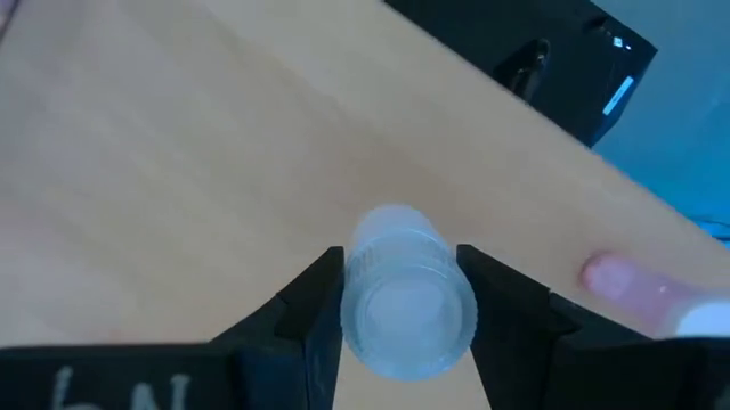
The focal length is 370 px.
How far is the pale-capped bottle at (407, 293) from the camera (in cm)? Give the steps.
True span ≈ 3.0 cm
Endpoints: (344, 287), (475, 300)
Span in pixels = √((475 - 344)² + (300 - 287)²) = 132 px
Distance = focal length · true span / span in pixels = 370 · 3.0 / 132 = 8.4 cm
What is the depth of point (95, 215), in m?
0.189
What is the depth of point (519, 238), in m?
0.179
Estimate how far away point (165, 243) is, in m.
0.189
